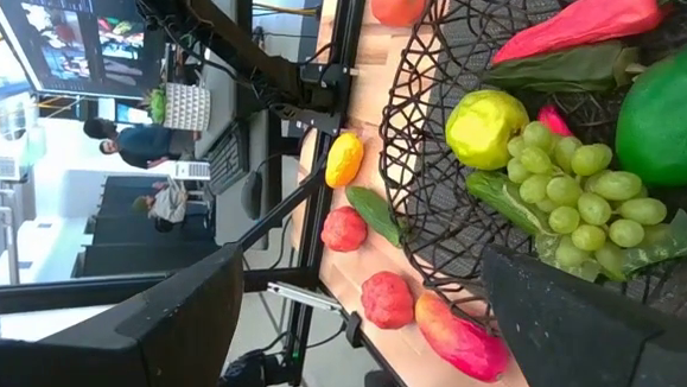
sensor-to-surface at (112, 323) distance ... 6.1 cm
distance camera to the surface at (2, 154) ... 433.3 cm
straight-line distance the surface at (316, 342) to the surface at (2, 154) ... 530.8 cm
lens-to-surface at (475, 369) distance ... 38.7 cm
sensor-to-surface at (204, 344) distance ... 7.9 cm
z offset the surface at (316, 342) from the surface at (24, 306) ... 25.0 cm
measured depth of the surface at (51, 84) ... 117.4 cm
